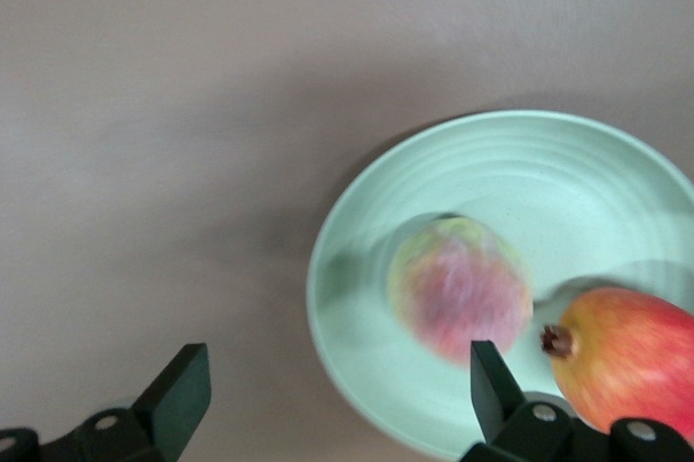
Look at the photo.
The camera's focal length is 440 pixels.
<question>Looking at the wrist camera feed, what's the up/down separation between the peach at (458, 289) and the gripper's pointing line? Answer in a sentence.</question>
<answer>In the end effector frame, the vertical misalignment between the approach axis and the peach at (458, 289) is 5 mm up.</answer>
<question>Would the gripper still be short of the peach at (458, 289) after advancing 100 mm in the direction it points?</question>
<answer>no</answer>
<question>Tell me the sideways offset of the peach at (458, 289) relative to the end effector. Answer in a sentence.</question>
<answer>The off-center distance of the peach at (458, 289) from the gripper centerline is 54 mm to the right.</answer>
